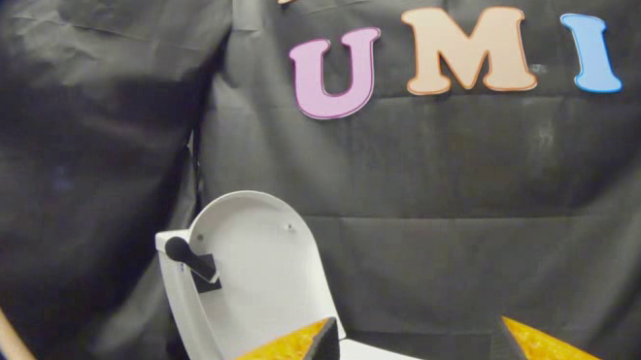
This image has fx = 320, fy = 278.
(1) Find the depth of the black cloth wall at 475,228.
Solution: 72.8 cm
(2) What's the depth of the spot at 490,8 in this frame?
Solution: 66.9 cm
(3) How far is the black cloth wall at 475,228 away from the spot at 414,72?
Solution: 50.1 cm
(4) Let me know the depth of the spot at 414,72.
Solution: 77.2 cm
